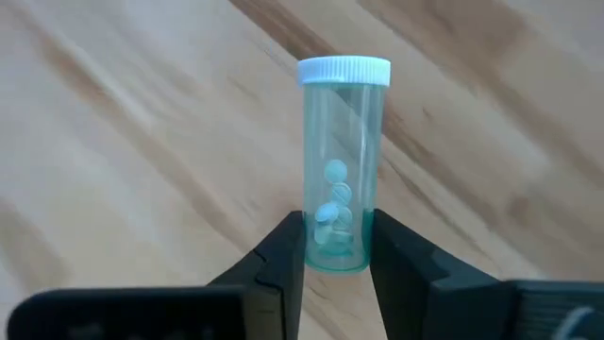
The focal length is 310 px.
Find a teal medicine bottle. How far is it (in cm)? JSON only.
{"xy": [344, 80], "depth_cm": 8.7}
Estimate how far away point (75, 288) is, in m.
0.180
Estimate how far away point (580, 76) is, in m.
0.145
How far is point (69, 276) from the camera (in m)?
0.181
